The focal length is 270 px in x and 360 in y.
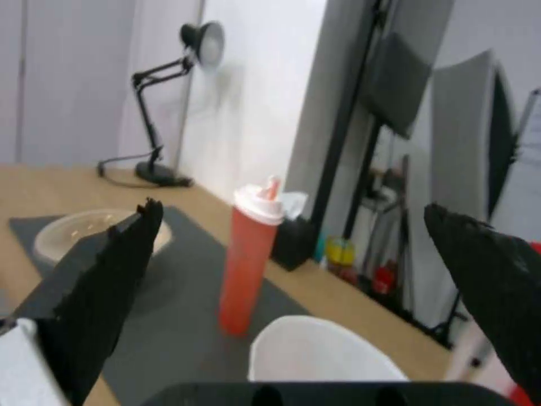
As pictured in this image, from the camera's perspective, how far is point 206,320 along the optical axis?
1.619 ft

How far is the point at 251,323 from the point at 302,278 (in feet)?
0.821

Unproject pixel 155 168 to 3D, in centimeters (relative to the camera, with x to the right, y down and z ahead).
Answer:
(-42.8, -9.4, 101.2)

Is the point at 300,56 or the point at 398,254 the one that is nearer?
the point at 300,56

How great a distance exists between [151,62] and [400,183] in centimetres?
203.7

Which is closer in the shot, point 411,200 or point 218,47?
point 218,47

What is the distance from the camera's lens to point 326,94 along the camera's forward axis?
3.109 feet

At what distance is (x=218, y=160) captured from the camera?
42.03 inches

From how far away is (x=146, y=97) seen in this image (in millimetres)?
1243

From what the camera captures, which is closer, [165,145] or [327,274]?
[327,274]

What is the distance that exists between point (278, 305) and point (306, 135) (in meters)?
0.479

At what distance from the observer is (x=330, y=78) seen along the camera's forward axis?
0.939 m

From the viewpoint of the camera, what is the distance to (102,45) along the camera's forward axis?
119.8cm

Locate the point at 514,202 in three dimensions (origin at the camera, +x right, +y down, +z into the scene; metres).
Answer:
(1.767, 0.000, 1.962)

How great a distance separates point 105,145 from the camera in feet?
4.321

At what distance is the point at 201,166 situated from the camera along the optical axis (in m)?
1.119

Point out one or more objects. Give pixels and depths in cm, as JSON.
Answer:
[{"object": "large white bowl", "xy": [321, 353], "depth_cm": 39.5}, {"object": "tan shallow bowl", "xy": [73, 231], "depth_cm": 46.6}]

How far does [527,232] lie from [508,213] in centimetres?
14.7
